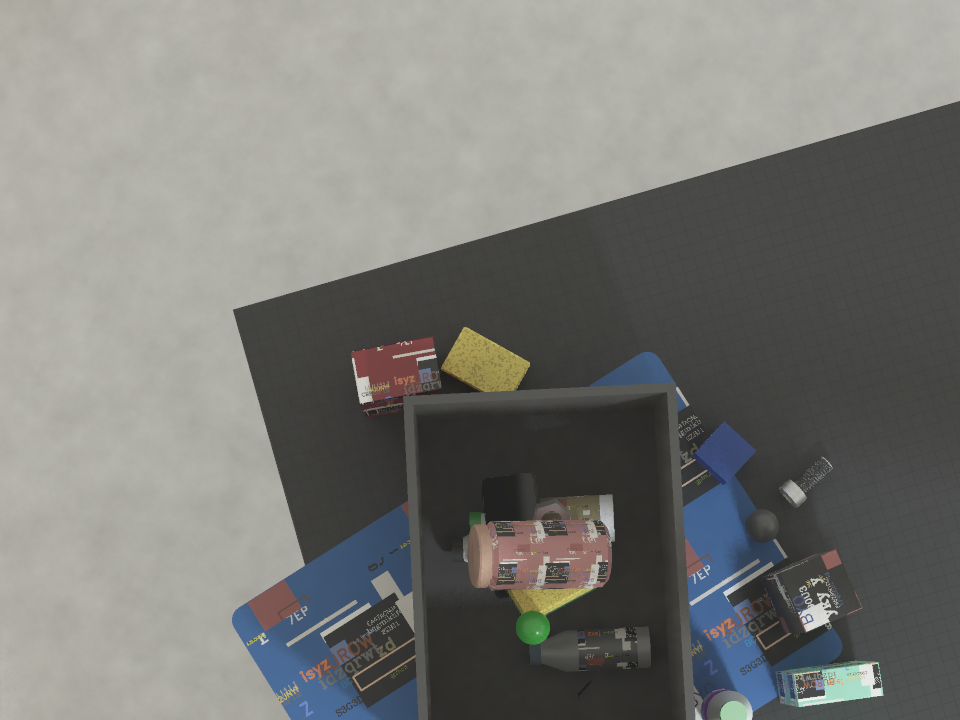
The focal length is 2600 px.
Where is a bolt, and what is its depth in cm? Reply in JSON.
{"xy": [804, 482], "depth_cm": 303.9}
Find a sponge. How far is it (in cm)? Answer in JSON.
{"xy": [484, 364], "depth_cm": 305.2}
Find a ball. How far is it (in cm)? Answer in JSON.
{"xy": [761, 526], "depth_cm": 301.7}
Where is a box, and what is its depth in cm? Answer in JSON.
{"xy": [829, 683], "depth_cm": 286.1}
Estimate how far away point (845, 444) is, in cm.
306.8
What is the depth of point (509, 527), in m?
2.849
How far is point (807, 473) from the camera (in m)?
3.043
